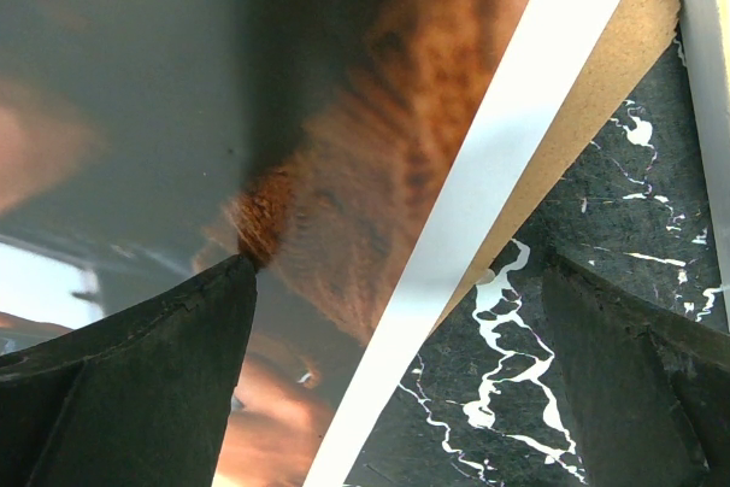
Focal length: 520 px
* **L/R of the backing board near (616, 65) w.r.t. gripper:** right
* **measured depth of the backing board near (616, 65) (inches):** 4.2
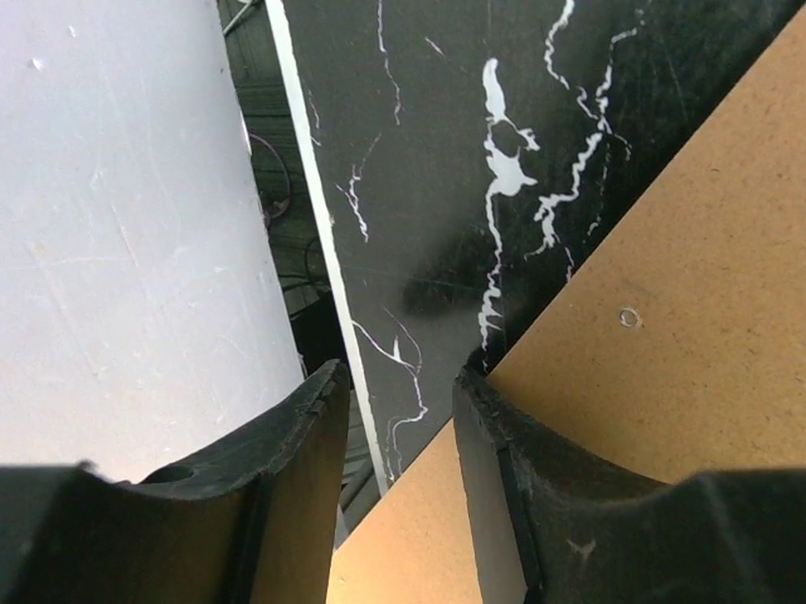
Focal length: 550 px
* **L/R of the board near (768, 252) w.r.t. gripper:** right
* **measured depth of the board near (768, 252) (inches):** 3.5
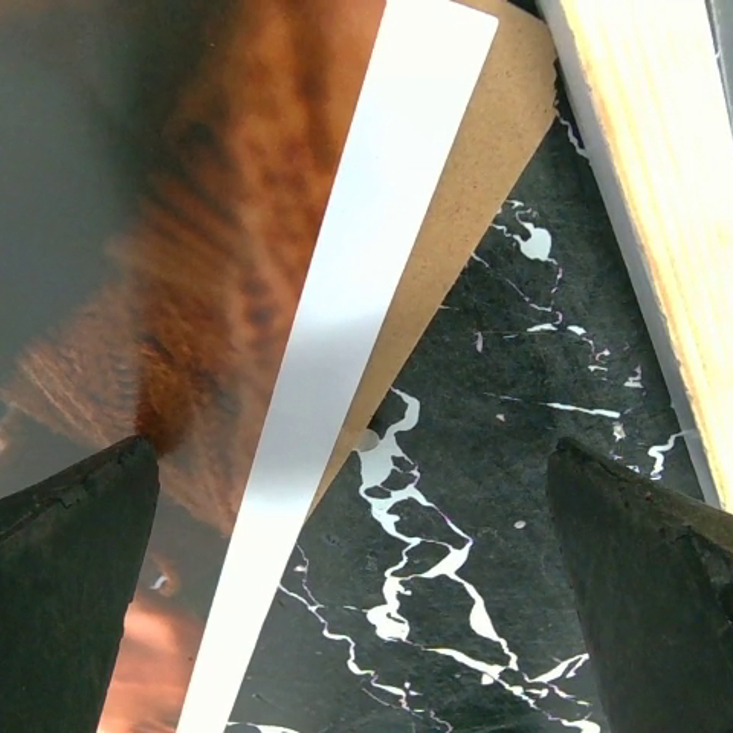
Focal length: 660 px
* **L/R of the flat brown backing board near (490, 170) w.r.t. gripper:** right
* **measured depth of the flat brown backing board near (490, 170) (inches):** 4.3
